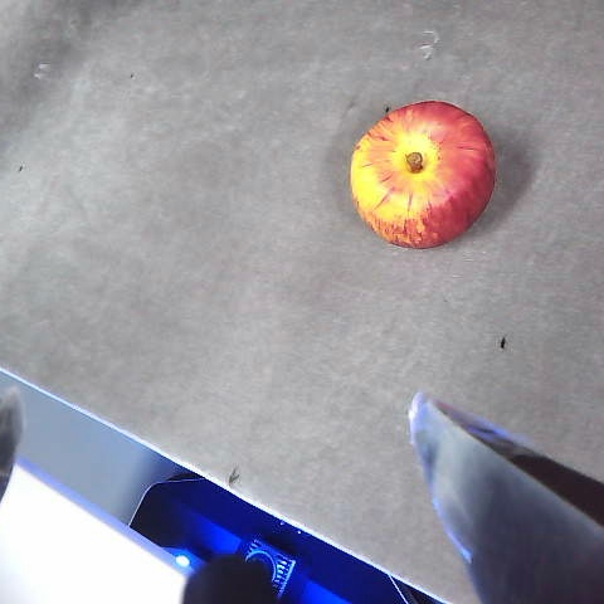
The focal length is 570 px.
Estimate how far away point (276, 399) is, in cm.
33.3
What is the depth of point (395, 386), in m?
0.309
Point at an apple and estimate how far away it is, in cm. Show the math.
Pixel: (423, 174)
Edge pixels: (374, 124), (473, 223)
Apparent size = sqrt((473 - 374)**2 + (223 - 124)**2) = 140 px
Physical size ~ 7.1 cm
Depth = focal length * physical size / apparent size = 570 * 7.1 / 140 = 28.9 cm
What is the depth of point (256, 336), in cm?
35.1
